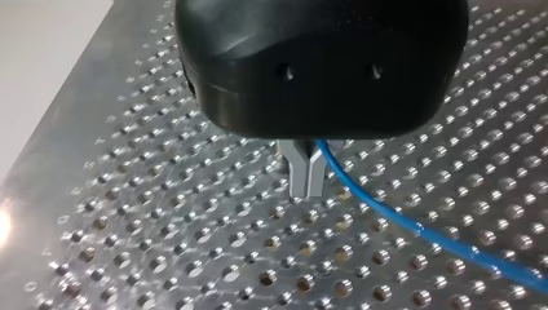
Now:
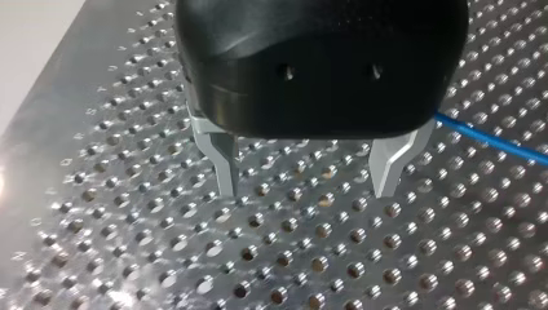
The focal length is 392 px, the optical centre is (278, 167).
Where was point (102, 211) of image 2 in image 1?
[114, 239]
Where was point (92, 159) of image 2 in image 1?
[102, 187]
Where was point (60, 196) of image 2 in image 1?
[70, 226]
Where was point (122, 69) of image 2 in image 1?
[130, 98]
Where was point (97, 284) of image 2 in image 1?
out of view
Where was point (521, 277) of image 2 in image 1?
out of view
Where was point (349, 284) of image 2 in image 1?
out of view
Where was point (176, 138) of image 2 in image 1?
[187, 164]
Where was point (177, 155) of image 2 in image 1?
[188, 181]
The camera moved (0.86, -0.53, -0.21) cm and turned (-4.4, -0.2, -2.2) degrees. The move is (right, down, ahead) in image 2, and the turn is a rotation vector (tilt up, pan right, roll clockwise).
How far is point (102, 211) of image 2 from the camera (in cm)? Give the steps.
In image 1: (114, 239)
Lens distortion: small
Corrected for the turn = (114, 239) rotated by (4.4, 0.2, 2.2) degrees = (115, 202)
Shift in x = 115 - 102 = 13 px
Pixels from centre = 115 - 278 = -163 px
Depth = (focal length * move right - pixels from centre * move ahead) / shift = (392 * 0.86 - (-163) * (-0.21)) / 13 = (337.12 - 34.23) / 13 = 302.89 / 13 = 23.3 cm
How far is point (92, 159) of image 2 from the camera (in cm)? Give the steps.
In image 1: (102, 187)
Lens distortion: small
Corrected for the turn = (102, 187) rotated by (4.4, 0.2, 2.2) degrees = (104, 150)
Shift in x = 104 - 92 = 12 px
Pixels from centre = 104 - 278 = -174 px
Depth = (focal length * move right - pixels from centre * move ahead) / shift = (392 * 0.86 - (-174) * (-0.21)) / 12 = (337.12 - 36.54) / 12 = 300.58 / 12 = 25.0 cm
